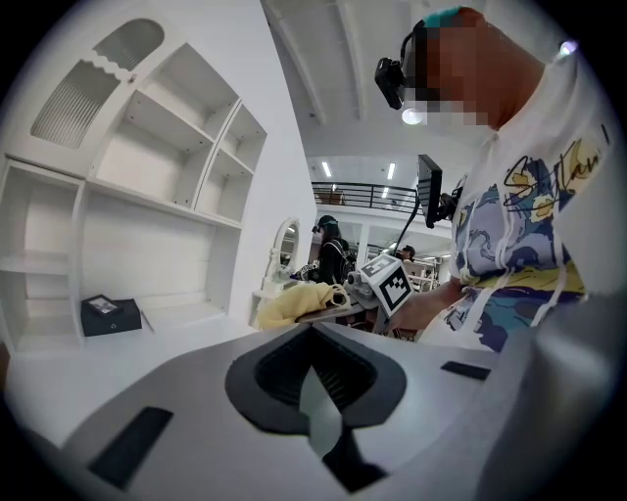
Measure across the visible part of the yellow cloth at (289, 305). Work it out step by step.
True size ≈ 14.2 cm
Edge pixels: (257, 317), (342, 287)
Size in the image = √((342 − 257)² + (317 − 287)²) = 90 px
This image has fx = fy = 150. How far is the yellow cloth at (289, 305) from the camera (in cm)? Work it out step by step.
Depth = focal length × true size ÷ size in the image = 150 × 14.2 ÷ 90 = 23.7 cm
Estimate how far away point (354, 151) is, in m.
4.255
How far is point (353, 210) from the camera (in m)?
4.298
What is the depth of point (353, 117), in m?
3.447
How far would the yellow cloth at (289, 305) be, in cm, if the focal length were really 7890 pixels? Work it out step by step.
Depth = focal length × true size ÷ size in the image = 7890 × 14.2 ÷ 90 = 1244.9 cm
